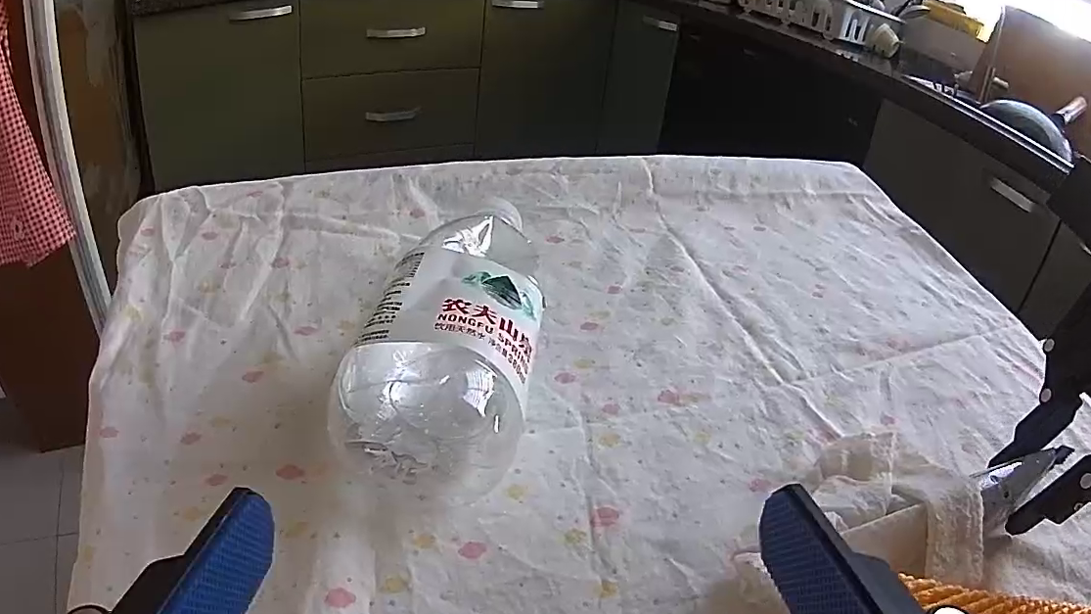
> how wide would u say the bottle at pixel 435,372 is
Approximately 60 millimeters
